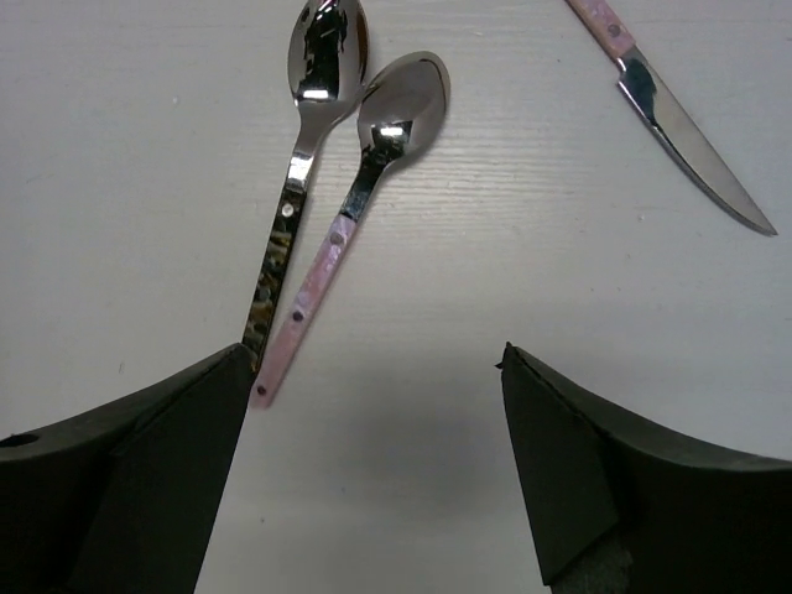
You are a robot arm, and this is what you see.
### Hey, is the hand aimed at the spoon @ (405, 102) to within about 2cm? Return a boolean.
True

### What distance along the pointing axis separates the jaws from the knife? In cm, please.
15.8

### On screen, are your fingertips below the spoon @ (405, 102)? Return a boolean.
True

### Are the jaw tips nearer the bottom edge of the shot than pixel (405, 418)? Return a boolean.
False

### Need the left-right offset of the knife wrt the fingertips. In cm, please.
right: 13.2

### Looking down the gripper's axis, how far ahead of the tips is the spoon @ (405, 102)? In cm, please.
15.5

